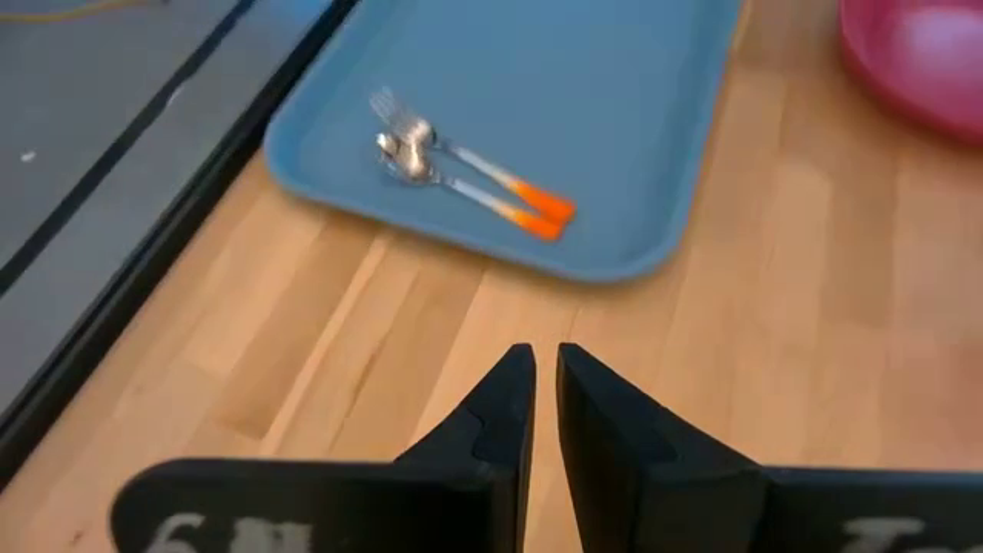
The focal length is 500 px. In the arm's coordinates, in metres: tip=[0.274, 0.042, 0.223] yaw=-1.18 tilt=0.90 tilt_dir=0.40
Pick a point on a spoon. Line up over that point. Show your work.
Spoon: pixel (475, 192)
Where the gripper would land: (519, 506)
Error right in the picture ≈ -0.029 m
Error up in the picture ≈ 0.234 m
Picture right, in the arm's axes = (cos(yaw), sin(yaw)) = (cos(-1.18), sin(-1.18)) = (0.381, -0.925)
Picture up, in the arm's axes = (-sin(yaw), cos(yaw)) = (0.925, 0.381)
Move = error right × picture right + error up × picture up = -0.029 × (0.381, -0.925) + 0.234 × (0.925, 0.381) = (0.205, 0.116) m
New position = tip + move = (0.274, 0.042) + (0.205, 0.116) = (0.479, 0.158) m
Length of the move = √(0.205² + 0.116²) = 0.236 m
Lined up before moving (within 0.02 m)? 0.236 ≥ 0.02, so no
